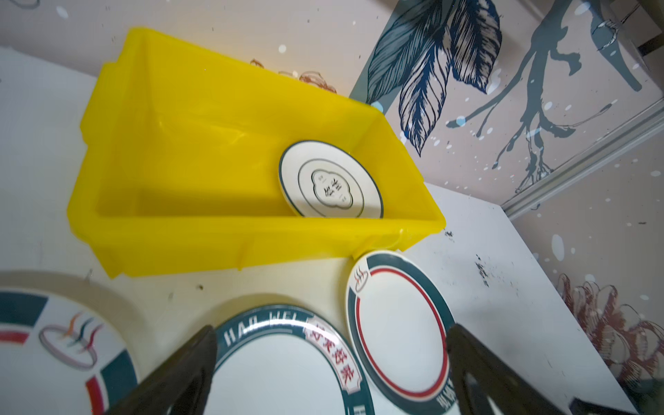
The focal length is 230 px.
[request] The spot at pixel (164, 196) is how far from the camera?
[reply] 25.6 centimetres
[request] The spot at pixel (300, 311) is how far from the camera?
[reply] 24.2 centimetres
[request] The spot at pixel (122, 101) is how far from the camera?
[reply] 18.7 centimetres
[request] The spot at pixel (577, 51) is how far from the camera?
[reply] 41.2 centimetres
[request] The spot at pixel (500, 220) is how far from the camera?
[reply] 66.3 centimetres
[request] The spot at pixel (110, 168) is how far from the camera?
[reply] 16.1 centimetres
